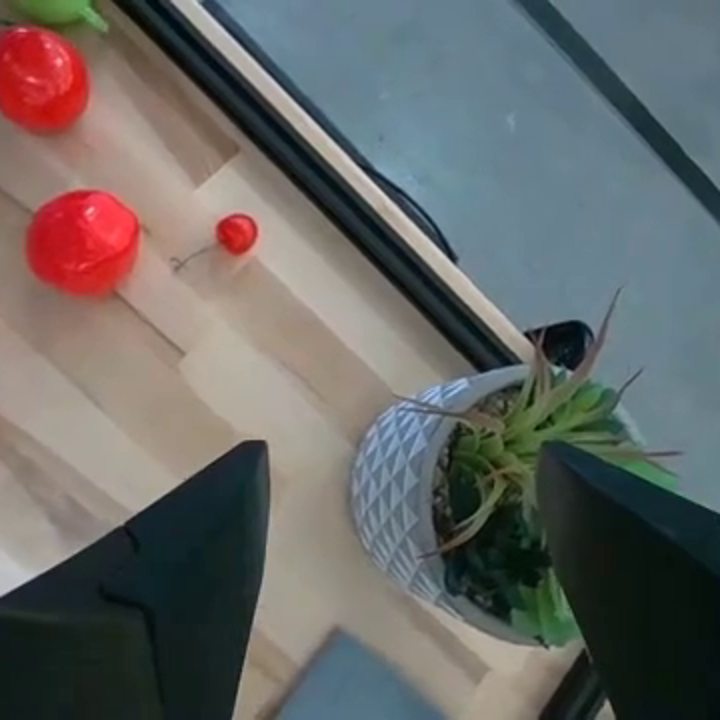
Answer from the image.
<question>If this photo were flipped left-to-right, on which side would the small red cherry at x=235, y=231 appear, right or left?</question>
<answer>right</answer>
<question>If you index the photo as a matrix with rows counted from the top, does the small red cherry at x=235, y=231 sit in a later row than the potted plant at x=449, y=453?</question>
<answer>no</answer>
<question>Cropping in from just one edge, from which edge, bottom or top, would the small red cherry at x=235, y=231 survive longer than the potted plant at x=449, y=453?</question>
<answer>bottom</answer>
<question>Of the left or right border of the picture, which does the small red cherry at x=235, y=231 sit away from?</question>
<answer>right</answer>
